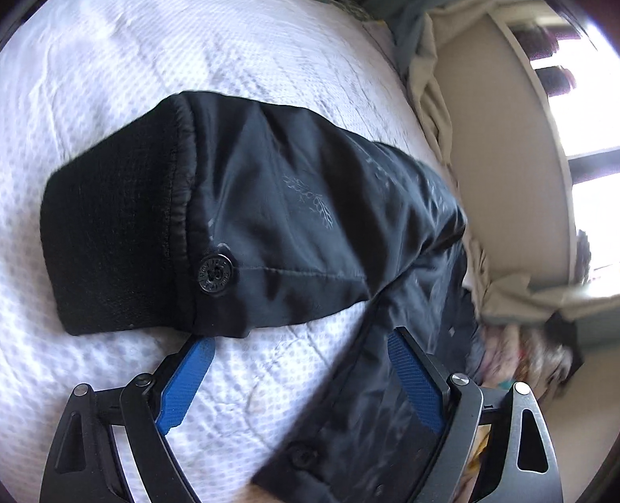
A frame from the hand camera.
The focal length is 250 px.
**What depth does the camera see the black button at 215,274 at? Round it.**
About 8 cm

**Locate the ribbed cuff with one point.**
117,240

